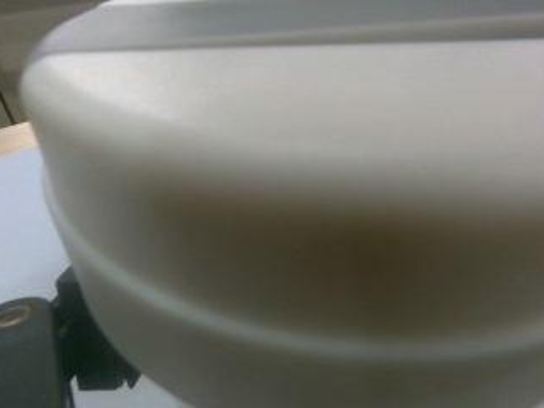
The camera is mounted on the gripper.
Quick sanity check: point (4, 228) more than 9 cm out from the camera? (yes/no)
Yes
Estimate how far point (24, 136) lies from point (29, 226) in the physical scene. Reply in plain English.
Around 16 cm.
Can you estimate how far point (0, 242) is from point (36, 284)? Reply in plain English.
roughly 4 cm
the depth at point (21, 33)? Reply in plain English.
109 cm or so.
